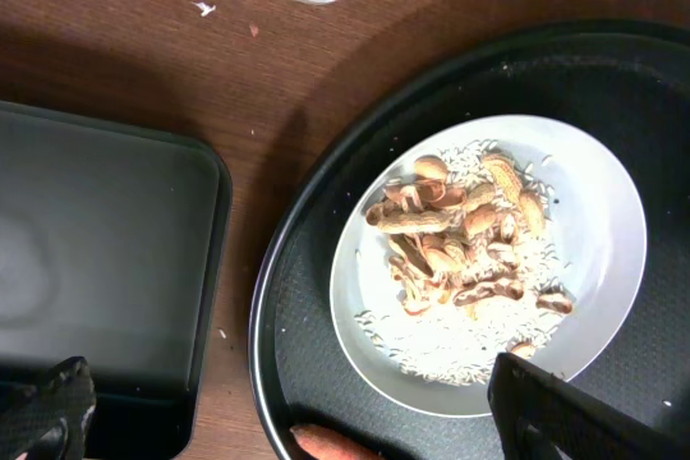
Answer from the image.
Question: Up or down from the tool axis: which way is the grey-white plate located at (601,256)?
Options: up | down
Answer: down

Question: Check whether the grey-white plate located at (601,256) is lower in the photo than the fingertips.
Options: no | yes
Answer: no

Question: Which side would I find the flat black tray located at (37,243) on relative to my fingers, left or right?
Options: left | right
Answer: left

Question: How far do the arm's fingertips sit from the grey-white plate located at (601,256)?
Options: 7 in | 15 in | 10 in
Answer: 10 in

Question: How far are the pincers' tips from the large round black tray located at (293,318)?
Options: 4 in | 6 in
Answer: 6 in

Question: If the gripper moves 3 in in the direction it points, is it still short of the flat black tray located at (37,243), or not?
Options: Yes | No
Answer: Yes

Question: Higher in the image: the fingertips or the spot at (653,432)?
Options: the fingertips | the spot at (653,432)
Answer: the fingertips

